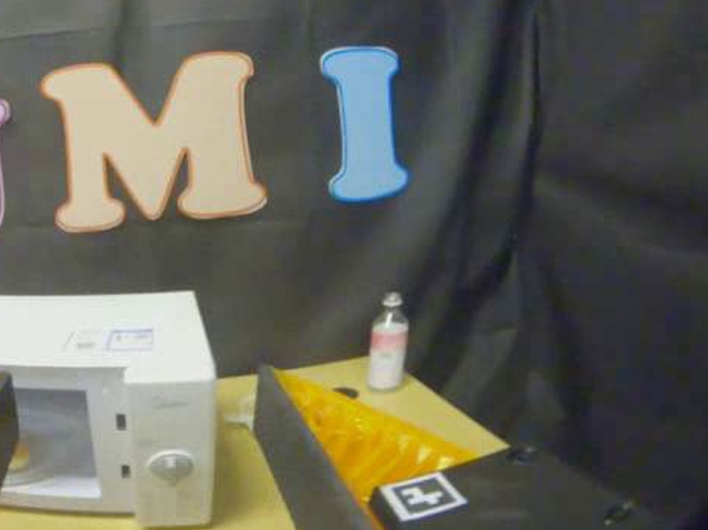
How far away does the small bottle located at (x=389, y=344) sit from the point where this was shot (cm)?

approx. 87.7 centimeters

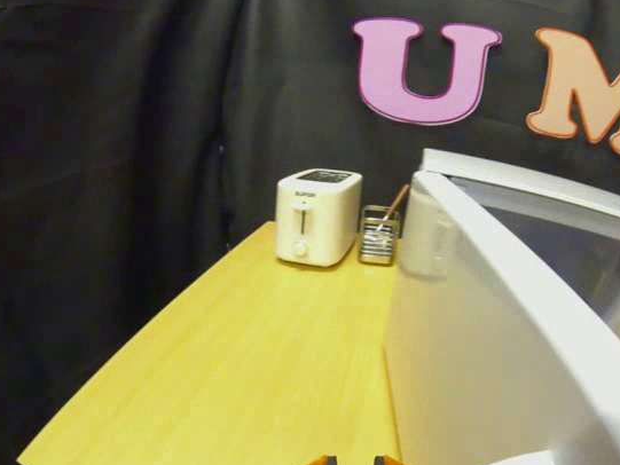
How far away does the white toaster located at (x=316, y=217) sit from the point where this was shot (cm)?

approx. 61.9 centimeters

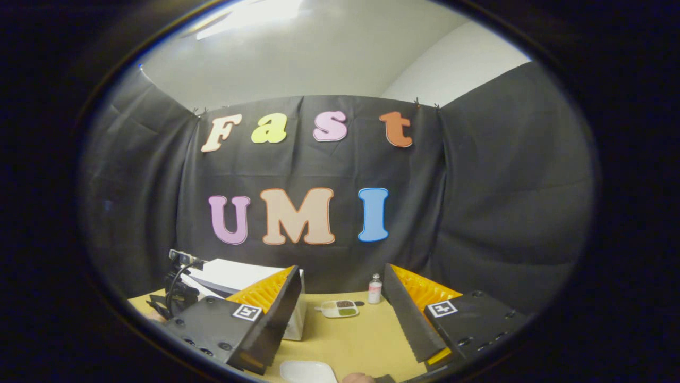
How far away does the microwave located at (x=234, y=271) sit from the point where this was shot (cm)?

approx. 52.6 centimeters

